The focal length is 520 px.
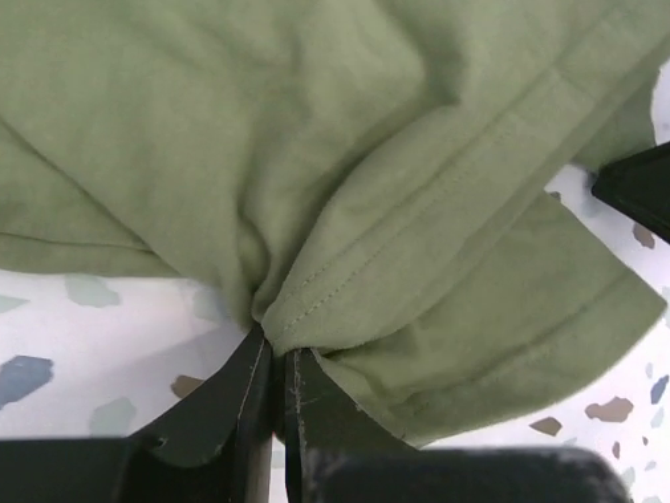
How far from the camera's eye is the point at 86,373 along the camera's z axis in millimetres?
140

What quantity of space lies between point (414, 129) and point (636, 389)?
0.177 metres

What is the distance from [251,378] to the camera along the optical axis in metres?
0.102

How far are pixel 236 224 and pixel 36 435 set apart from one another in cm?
7.9

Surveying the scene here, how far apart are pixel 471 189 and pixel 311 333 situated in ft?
0.230

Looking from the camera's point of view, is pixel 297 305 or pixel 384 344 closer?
pixel 297 305

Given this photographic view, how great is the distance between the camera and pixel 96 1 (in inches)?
5.02

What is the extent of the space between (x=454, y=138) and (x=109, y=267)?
0.109m

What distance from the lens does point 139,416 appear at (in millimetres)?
147

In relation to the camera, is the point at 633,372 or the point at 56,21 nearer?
the point at 56,21

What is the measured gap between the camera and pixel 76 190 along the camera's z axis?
0.427 feet

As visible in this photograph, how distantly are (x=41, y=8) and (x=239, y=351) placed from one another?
3.81 inches

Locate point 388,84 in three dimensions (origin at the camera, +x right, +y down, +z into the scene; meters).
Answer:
(0.016, -0.051, 0.159)

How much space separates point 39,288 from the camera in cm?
13.2

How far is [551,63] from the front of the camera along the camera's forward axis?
18.4 centimetres

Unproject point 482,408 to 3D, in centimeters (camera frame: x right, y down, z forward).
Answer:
(4.8, 5.2, 17.2)

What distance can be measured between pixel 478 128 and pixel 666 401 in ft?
0.603

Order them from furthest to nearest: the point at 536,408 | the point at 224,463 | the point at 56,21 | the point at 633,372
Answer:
1. the point at 633,372
2. the point at 536,408
3. the point at 56,21
4. the point at 224,463

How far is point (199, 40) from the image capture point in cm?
13.8

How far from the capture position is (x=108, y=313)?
14.1 cm

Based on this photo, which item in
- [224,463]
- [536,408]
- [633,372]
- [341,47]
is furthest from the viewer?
[633,372]

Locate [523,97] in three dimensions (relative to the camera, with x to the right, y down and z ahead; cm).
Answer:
(6.3, -5.2, 17.7)

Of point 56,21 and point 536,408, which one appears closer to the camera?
point 56,21
